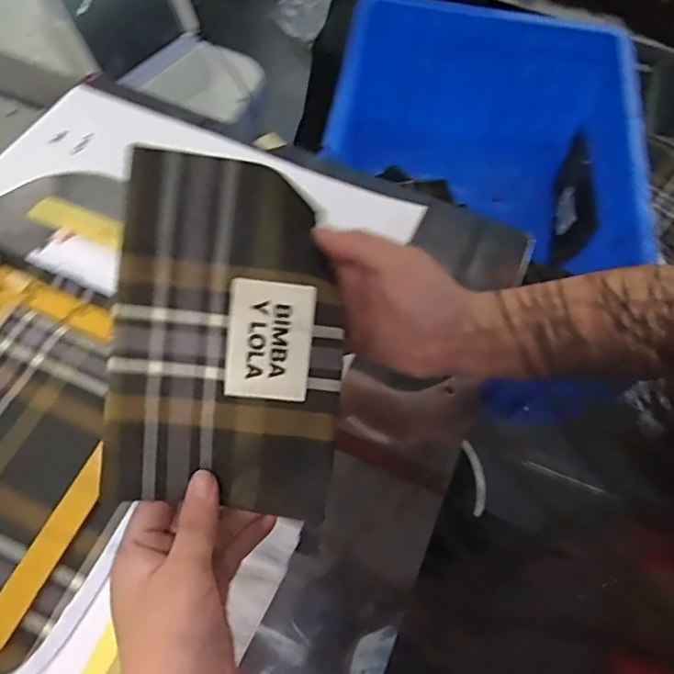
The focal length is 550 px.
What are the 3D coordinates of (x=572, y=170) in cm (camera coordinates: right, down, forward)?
(31.6, -22.4, 73.4)

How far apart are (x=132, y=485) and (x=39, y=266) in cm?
23.4

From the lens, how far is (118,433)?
280mm

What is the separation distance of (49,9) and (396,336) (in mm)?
515

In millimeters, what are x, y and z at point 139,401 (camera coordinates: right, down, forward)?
(-102, 33, 282)

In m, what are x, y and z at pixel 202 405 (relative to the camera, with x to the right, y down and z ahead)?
(-0.070, 0.036, 0.285)

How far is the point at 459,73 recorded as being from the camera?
31.12 inches

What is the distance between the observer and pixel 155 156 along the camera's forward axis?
27.3 centimetres

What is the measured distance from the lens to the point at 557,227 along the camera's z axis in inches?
30.92

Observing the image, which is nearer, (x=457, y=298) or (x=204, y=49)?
(x=457, y=298)

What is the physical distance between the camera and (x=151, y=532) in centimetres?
28.2

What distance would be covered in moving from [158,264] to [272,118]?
1.78m

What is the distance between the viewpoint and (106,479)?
0.28 meters

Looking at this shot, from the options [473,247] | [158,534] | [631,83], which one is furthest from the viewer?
[631,83]

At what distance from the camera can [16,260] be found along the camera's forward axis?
42.3cm

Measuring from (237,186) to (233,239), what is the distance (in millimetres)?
27

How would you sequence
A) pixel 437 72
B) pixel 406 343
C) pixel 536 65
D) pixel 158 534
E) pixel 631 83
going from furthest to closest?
pixel 437 72, pixel 536 65, pixel 631 83, pixel 406 343, pixel 158 534

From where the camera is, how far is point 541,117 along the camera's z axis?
739mm

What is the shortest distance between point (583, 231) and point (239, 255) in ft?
1.95

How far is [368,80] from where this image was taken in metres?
0.88

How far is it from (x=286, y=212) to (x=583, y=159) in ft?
1.86

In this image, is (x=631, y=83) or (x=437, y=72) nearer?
(x=631, y=83)

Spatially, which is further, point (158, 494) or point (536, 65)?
point (536, 65)
